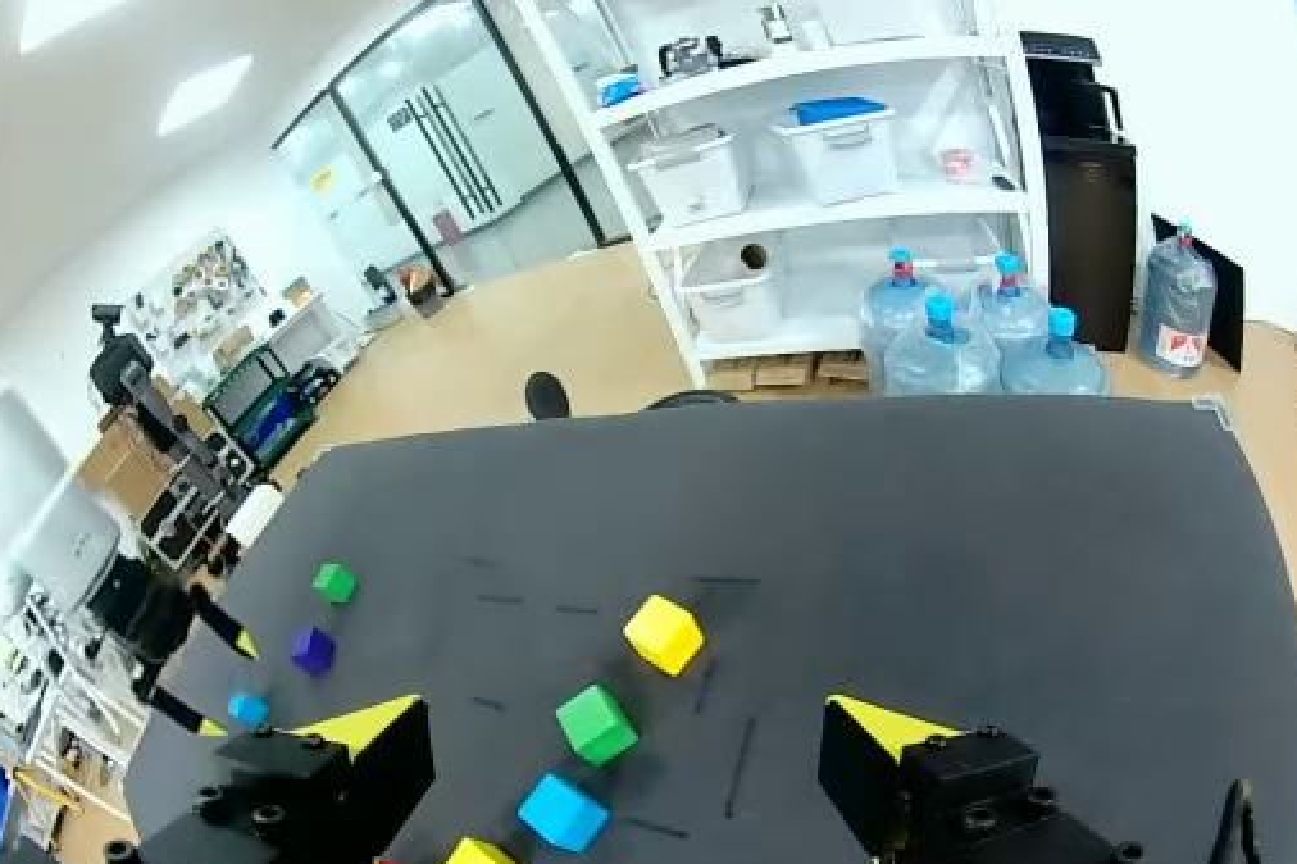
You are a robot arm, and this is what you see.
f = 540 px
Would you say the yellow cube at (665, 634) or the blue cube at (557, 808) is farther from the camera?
the yellow cube

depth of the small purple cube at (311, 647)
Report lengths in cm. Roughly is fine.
about 42 cm

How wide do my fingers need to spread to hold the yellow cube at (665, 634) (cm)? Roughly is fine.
about 4 cm

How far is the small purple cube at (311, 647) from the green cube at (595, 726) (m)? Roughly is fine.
about 0.32 m

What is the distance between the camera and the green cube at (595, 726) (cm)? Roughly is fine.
about 27 cm

